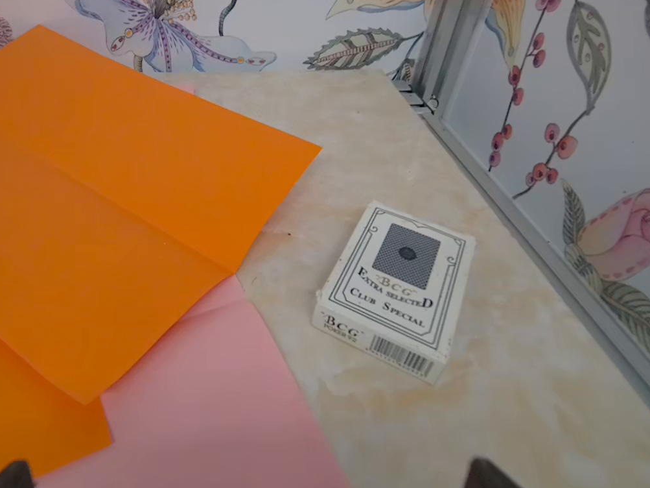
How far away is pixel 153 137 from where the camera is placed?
29.5cm

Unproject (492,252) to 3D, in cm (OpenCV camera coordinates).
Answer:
(10.3, 0.5, 30.2)

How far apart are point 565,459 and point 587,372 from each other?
53 millimetres

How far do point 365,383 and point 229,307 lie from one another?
7.8 centimetres

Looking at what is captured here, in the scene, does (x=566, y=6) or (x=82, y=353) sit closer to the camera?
(x=82, y=353)

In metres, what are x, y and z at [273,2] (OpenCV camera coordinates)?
(-0.053, -0.219, 0.423)

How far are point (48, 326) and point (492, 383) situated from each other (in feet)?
0.714

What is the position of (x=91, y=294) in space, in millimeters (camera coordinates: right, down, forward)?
(-121, 24, 206)

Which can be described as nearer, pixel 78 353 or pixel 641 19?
pixel 78 353

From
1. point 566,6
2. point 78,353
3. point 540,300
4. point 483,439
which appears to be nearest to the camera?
point 78,353

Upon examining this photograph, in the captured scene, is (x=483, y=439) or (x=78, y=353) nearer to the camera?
(x=78, y=353)

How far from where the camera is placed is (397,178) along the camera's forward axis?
346 millimetres

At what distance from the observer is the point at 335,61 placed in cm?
48.3

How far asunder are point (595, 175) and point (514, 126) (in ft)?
0.303

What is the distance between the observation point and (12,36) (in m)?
0.359

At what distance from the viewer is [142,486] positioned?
0.528ft

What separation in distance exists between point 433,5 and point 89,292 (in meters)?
0.434

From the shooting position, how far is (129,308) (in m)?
0.205

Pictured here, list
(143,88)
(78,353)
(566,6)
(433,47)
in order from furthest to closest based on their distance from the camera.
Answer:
(433,47), (566,6), (143,88), (78,353)

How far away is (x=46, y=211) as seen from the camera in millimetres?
245

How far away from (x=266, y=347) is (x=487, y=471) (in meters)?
0.137

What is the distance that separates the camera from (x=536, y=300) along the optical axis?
0.277 metres

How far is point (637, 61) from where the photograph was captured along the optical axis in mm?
333
